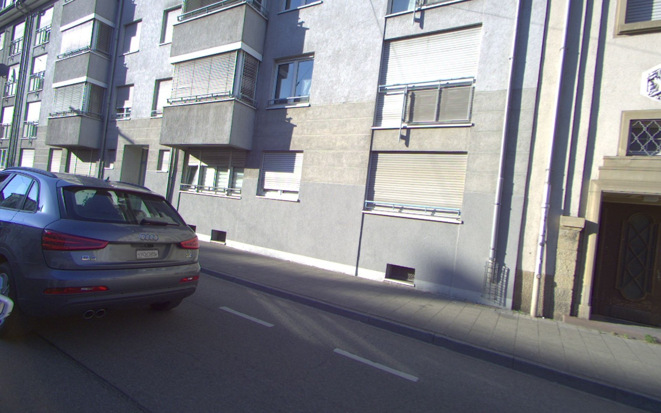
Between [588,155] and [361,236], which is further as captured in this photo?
[361,236]

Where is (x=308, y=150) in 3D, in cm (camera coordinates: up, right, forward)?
(173, -63, 936)

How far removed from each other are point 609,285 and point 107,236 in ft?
26.9

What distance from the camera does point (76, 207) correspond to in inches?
121

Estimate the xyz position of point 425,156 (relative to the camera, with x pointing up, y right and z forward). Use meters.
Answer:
(1.32, 2.14, 7.78)

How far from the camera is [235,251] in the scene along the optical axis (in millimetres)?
10451

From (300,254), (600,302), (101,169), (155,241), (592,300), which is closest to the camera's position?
(155,241)

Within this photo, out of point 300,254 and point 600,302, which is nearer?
point 600,302

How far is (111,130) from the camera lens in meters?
15.1

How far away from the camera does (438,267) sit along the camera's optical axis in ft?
24.1

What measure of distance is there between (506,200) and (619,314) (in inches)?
113

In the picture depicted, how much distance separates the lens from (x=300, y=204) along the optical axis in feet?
30.9

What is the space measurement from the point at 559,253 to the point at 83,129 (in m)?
18.0

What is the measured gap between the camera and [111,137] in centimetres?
1508

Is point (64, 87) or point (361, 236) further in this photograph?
point (64, 87)

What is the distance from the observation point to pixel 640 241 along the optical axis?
6.29m

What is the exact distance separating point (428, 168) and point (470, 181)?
39.2 inches

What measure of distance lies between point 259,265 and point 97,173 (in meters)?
11.8

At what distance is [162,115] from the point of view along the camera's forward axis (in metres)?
13.3

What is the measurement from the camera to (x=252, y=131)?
34.4 feet

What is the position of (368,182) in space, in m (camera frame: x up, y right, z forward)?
(0.78, 0.90, 8.43)

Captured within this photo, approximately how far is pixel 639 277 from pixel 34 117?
1103 inches

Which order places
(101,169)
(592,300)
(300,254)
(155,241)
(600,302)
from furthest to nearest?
1. (101,169)
2. (300,254)
3. (600,302)
4. (592,300)
5. (155,241)
